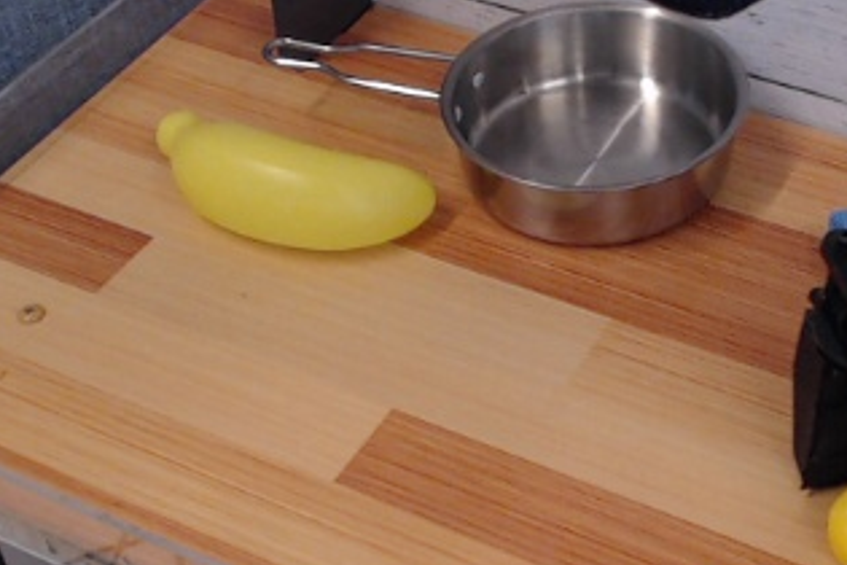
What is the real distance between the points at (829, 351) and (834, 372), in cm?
0.6
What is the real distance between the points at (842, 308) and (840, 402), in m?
0.025
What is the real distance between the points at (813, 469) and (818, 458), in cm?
0.4
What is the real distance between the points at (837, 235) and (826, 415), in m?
0.046
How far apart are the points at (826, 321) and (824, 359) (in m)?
0.010
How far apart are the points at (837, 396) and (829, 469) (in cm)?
2.9
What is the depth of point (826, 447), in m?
0.431
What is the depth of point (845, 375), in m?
0.410
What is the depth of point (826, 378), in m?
0.411
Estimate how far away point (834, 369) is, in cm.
41.0
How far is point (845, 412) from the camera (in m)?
0.424
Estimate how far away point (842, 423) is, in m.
0.427
